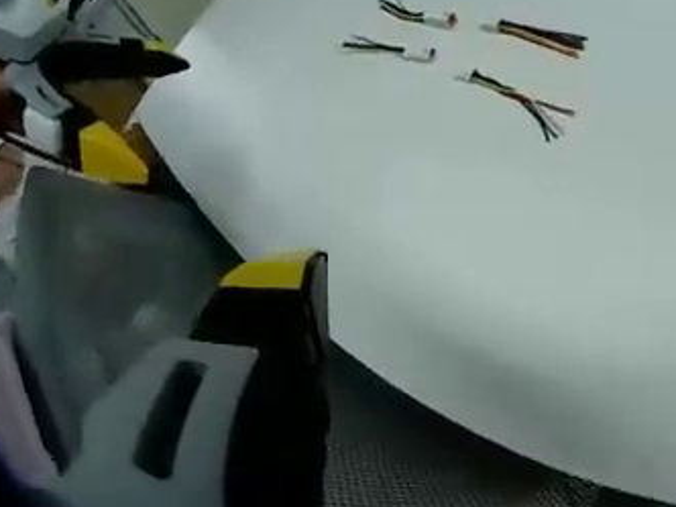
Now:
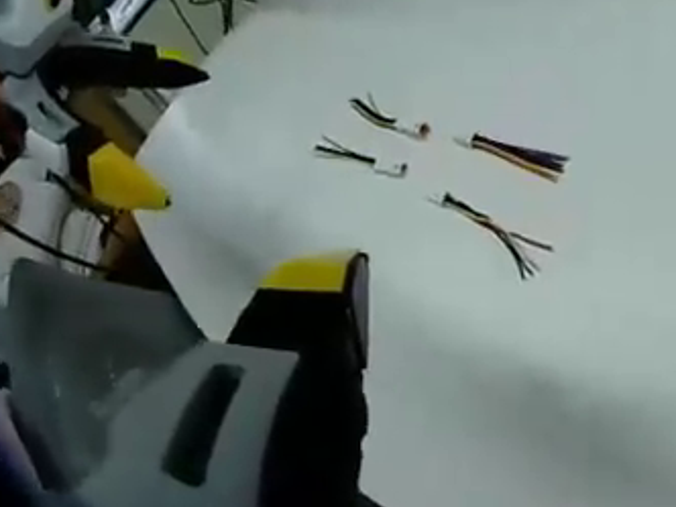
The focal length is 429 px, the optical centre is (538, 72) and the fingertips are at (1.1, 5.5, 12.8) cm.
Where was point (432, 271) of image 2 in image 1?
[459, 141]
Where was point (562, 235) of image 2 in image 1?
[584, 104]
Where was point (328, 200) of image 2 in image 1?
[357, 88]
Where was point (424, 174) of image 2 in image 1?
[452, 57]
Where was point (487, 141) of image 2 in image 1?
[513, 25]
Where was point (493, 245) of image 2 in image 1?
[519, 112]
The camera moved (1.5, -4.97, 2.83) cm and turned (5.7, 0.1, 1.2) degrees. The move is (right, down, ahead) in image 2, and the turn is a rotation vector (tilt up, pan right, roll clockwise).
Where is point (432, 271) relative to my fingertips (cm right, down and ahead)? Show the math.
Same point in image 1: (459, 141)
Lens distortion: too large to triangulate
Depth by eye ≈ 23.5 cm
Right of the camera ≈ -6.4 cm
Down from the camera ≈ 12.1 cm
Offset = (right, down, depth) - fingertips = (-6.4, 12.1, 23.5) - (1.1, 5.5, 12.8) = (-7.5, 6.6, 10.7) cm
Between the fingers? no
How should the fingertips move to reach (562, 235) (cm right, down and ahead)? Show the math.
Same point in image 1: (584, 104)
Lens distortion: too large to triangulate
Depth by eye ≈ 23.6 cm
Right of the camera ≈ 1.4 cm
Down from the camera ≈ 9.5 cm
Offset = (right, down, depth) - fingertips = (1.4, 9.5, 23.6) - (1.1, 5.5, 12.8) = (0.3, 4.0, 10.8) cm
Between the fingers? no
